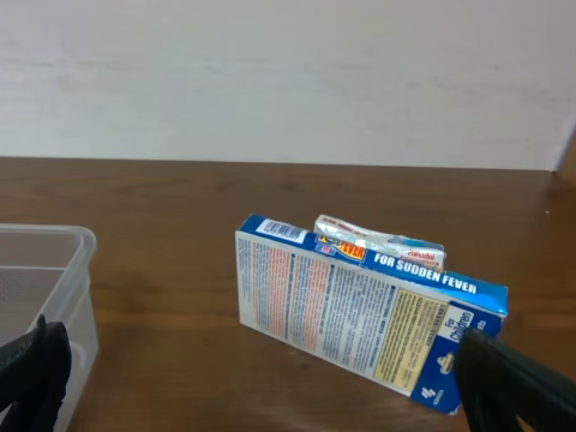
How far away from the viewer does the spot at pixel x=292, y=126 sit?
a) 0.236 metres
b) 0.590 metres
c) 0.373 metres
Answer: b)
Which is nearer in depth, the spot at pixel x=43, y=364 or the spot at pixel x=54, y=100?
a) the spot at pixel x=54, y=100
b) the spot at pixel x=43, y=364
Answer: b)
how far is it the spot at pixel x=292, y=126 to the spot at pixel x=189, y=202
a) 0.203 metres
b) 0.094 metres
c) 0.043 metres
d) 0.439 metres
Answer: a)
Tell me: the spot at pixel x=202, y=105 or the spot at pixel x=508, y=412, which is nearer the camera?
a) the spot at pixel x=202, y=105
b) the spot at pixel x=508, y=412
Answer: b)
Give the 3D distance separating the spot at pixel x=508, y=412 and the spot at pixel x=202, y=105.
a) 2.544 metres
b) 5.540 metres
c) 0.536 metres
d) 1.168 metres
Answer: c)
Distance of the spot at pixel x=189, y=202 from the lens?
a) 1.381 metres
b) 0.824 metres
c) 0.492 metres
Answer: c)
How far off is the spot at pixel x=247, y=72 from whoever took this picture?
a) 0.540 metres
b) 1.939 metres
c) 1.024 metres
Answer: a)
